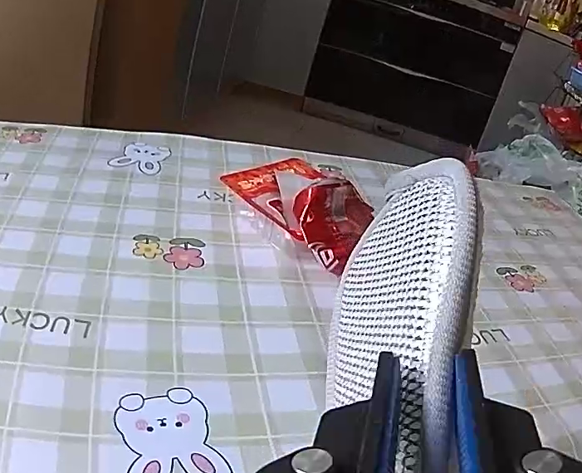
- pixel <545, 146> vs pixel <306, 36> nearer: Pixel <545, 146>
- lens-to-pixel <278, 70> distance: 8.0 feet
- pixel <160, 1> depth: 3.8 feet
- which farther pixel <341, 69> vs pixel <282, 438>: Pixel <341, 69>
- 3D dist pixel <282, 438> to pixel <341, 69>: 7.4 feet
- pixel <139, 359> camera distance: 1.3 feet
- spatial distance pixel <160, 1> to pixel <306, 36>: 4.3 feet
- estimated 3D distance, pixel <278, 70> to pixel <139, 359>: 7.4 feet
